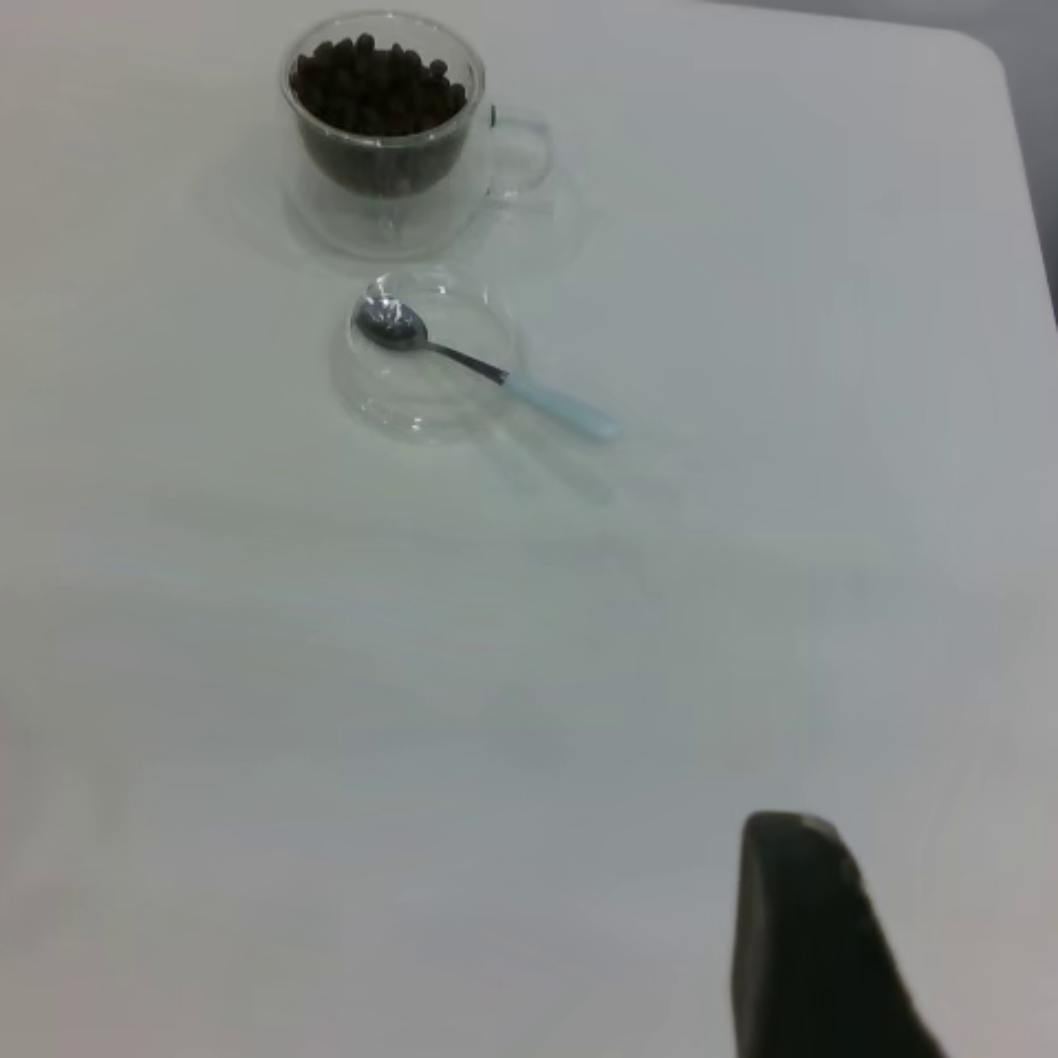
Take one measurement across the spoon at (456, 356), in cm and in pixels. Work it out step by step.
Physical size ≈ 12.9 cm
Edge pixels: (357, 307), (615, 436)
Size in the image = √((615 − 357)² + (436 − 307)²) = 288 px
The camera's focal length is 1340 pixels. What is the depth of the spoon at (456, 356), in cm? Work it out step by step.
Distance from the camera = focal length × physical size ÷ size in the image = 1340 × 12.9 ÷ 288 = 60.0 cm
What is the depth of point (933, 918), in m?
0.473
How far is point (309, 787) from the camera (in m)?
0.482
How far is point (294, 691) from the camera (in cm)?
50.1
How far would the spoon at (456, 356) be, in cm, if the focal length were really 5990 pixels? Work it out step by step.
Distance from the camera = focal length × physical size ÷ size in the image = 5990 × 12.9 ÷ 288 = 268.3 cm
